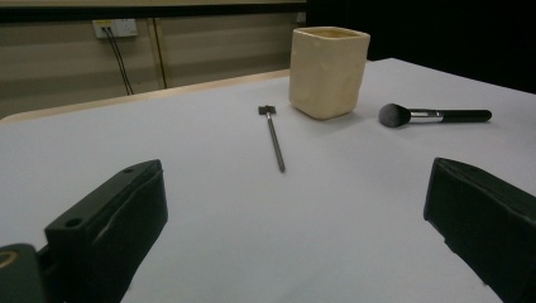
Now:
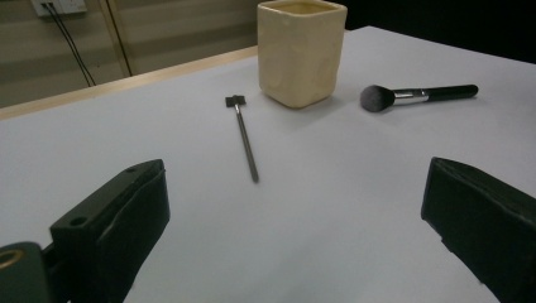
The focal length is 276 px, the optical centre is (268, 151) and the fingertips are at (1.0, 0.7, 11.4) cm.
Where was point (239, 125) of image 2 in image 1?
[269, 129]
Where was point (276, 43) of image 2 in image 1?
[307, 61]
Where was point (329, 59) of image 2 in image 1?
[352, 78]
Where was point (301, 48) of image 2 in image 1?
[328, 66]
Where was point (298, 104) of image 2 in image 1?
[323, 115]
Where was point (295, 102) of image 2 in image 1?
[319, 114]
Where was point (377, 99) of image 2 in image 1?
[394, 115]
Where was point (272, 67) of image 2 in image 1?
[302, 82]
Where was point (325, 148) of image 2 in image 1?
[344, 152]
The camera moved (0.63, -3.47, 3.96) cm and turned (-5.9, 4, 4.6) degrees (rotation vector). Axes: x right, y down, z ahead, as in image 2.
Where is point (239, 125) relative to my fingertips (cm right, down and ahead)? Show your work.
In image 1: (269, 129)
Lens distortion: small
With the camera's turn undone = (269, 129) rotated by (5.9, -4, -4.6) degrees = (247, 101)
Parallax in y = 101 - 125 = -24 px
Pixels from centre = 101 - 151 = -50 px
Depth = (focal length * move down - pixels from centre * move ahead) / parallax = (276 * (-3.47) - (-50) * 3.96) / (-24) = (-957.72 - (-198)) / (-24) = -759.72 / (-24) = 31.7 cm
Right of the camera = (x - centre x) * depth / focal length = (239 - 268) * 31.7 / 276 = -3.3 cm
Down from the camera = (y - centre y) * depth / focal length = (125 - 151) * 31.7 / 276 = -3.0 cm
From the fingertips = (right, down, depth) - fingertips = (-3.3, -3.0, 31.7) - (1.0, 0.7, 11.4) = (-4.3, -3.7, 20.3) cm
Would the fingertips close on that exact spot? no
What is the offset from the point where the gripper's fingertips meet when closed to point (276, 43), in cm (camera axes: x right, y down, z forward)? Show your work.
In image 1: (307, 61)
Lens distortion: small
With the camera's turn undone = (307, 61) rotated by (5.9, -4, -4.6) degrees = (280, 27)
Parallax in y = 27 - 43 = -16 px
Pixels from centre = 27 - 151 = -124 px
Depth = (focal length * move down - pixels from centre * move ahead) / parallax = (276 * (-3.47) - (-124) * 3.96) / (-16) = (-957.72 - (-491.04)) / (-16) = -466.68 / (-16) = 29.2 cm
Right of the camera: about 0.8 cm
Down from the camera: about -11.6 cm
From the fingertips = (right, down, depth) - fingertips = (0.8, -11.6, 29.2) - (1.0, 0.7, 11.4) = (-0.2, -12.3, 17.8) cm
Would the fingertips close on that exact spot? no
